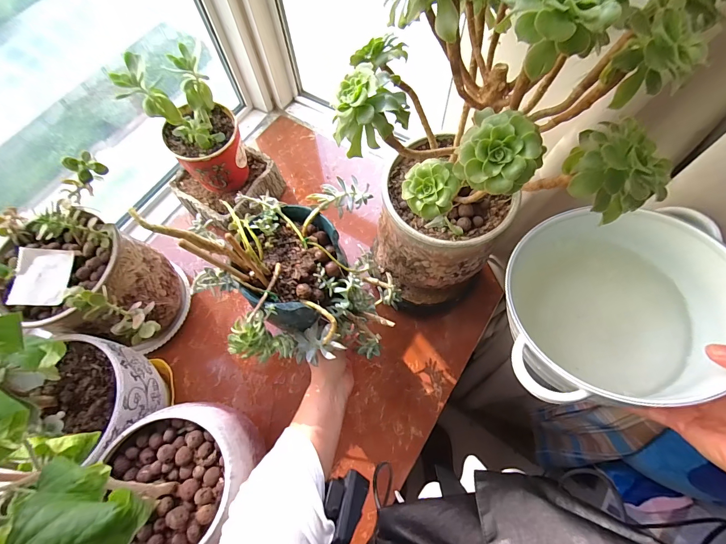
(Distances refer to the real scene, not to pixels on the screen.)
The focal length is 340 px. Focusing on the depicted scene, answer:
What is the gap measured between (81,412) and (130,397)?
6.1cm

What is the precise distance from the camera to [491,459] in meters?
1.23

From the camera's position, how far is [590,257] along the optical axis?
1.222 feet

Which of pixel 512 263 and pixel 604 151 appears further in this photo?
pixel 512 263

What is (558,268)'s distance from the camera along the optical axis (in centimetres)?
37.0

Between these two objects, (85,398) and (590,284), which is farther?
(85,398)

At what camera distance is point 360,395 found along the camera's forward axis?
23.85 inches

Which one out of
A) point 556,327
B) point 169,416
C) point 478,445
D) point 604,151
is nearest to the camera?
point 604,151

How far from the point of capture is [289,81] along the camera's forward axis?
808 mm

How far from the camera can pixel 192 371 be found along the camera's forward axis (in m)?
0.63

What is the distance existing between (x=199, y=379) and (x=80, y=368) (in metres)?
0.19

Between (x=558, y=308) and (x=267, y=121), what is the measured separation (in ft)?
2.56

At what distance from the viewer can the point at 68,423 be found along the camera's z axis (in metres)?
0.44

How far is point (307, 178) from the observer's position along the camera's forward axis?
0.79m

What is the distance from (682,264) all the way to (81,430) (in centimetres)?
71.3

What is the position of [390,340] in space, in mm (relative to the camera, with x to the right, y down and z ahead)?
(51, 128, 641)

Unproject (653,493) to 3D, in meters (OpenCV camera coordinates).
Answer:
(0.631, 0.480, 0.741)

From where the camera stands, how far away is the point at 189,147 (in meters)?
0.59

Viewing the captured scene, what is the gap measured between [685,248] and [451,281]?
0.892 feet

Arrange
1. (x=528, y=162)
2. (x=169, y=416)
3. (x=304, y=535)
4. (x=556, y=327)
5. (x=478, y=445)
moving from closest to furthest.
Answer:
(x=528, y=162)
(x=304, y=535)
(x=556, y=327)
(x=169, y=416)
(x=478, y=445)

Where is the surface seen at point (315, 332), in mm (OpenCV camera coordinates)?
(-61, 78, 446)

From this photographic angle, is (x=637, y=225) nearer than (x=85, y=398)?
Yes

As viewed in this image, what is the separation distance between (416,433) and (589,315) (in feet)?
1.16
